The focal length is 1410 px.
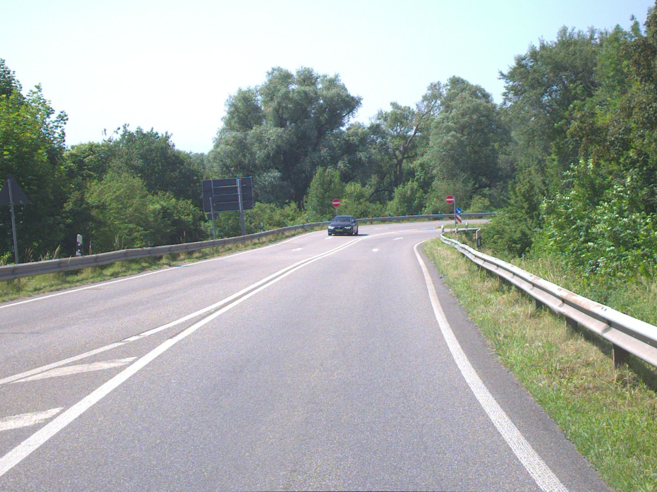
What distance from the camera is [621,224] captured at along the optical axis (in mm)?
33346

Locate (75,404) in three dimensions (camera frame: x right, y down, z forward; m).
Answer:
(-2.13, 1.33, 11.89)

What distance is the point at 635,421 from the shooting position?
10.5 metres

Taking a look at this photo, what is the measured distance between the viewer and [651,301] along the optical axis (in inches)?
1103

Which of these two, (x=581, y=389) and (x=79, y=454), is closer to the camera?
(x=79, y=454)

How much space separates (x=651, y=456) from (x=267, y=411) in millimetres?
3576

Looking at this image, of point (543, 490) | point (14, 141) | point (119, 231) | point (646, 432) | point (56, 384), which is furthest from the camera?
point (119, 231)

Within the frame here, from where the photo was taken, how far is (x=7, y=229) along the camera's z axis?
153ft

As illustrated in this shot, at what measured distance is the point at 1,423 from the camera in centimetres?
1072

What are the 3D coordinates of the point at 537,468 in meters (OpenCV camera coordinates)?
(1.33, 1.41, 8.94)

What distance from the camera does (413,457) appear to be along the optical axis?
9.31m

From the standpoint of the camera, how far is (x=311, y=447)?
970 cm

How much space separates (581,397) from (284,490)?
4708 mm

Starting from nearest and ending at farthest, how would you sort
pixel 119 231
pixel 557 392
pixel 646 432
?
pixel 646 432 → pixel 557 392 → pixel 119 231

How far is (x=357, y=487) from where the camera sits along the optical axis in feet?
27.4

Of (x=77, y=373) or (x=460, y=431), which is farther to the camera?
(x=77, y=373)

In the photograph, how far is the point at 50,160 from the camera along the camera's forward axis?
47.1 m

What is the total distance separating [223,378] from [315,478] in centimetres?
569

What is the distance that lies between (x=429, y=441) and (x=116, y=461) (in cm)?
231

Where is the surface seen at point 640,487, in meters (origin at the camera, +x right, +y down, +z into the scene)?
(1.74, 1.35, 7.86)

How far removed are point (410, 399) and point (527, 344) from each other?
4.30 metres

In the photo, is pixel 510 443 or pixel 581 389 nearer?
pixel 510 443

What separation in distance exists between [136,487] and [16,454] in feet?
5.00
